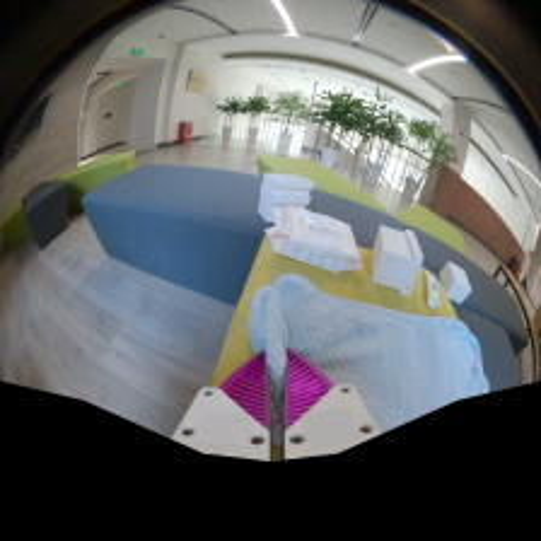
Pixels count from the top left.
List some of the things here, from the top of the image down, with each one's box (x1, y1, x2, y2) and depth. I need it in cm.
1. green potted plant: [362, 87, 406, 184]; 280.8 cm
2. green potted plant: [312, 89, 357, 169]; 291.3 cm
3. green potted plant: [273, 92, 309, 155]; 470.4 cm
4. green potted plant: [242, 94, 270, 147]; 473.3 cm
5. green potted plant: [217, 97, 244, 142]; 476.1 cm
6. red fire extinguisher box: [179, 121, 193, 142]; 391.5 cm
7. green upholstered bench: [256, 155, 391, 215]; 101.4 cm
8. blue upholstered bench: [82, 164, 401, 304]; 52.2 cm
9. white box: [258, 174, 314, 222]; 46.6 cm
10. green upholstered bench: [396, 205, 466, 256]; 101.4 cm
11. white wet wipes pack: [266, 208, 362, 273]; 31.3 cm
12. white box: [372, 225, 423, 297]; 28.0 cm

